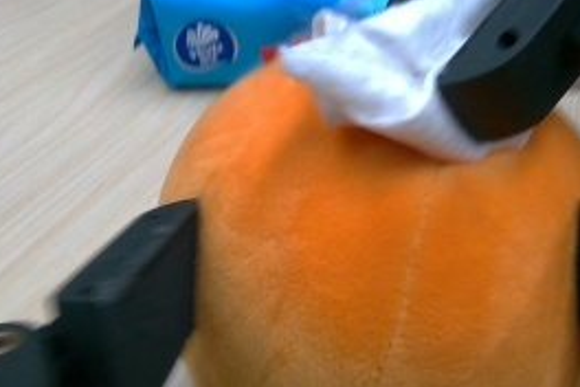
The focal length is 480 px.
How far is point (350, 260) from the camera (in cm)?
8.3
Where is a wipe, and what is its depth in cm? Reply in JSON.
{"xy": [385, 73], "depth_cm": 7.5}
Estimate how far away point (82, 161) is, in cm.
24.7
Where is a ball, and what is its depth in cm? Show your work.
Position in the image: (352, 218)
Opposite edges: (201, 257), (574, 257)
Size in the image = 574 - 201 = 373 px
True size ≈ 6.6 cm
Distance = focal length · true size / size in the image = 480 · 6.6 / 373 = 8.5 cm
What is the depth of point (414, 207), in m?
0.08
